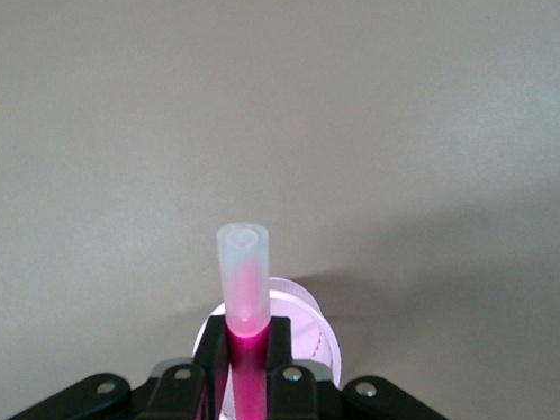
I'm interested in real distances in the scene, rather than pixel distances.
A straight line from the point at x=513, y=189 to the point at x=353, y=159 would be one hundred thirty-five millimetres long.
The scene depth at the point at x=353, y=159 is three hundred sixty-eight millimetres.
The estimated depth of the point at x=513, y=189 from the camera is three hundred sixty-three millimetres.
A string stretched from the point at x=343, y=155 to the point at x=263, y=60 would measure one hundred eight millimetres.
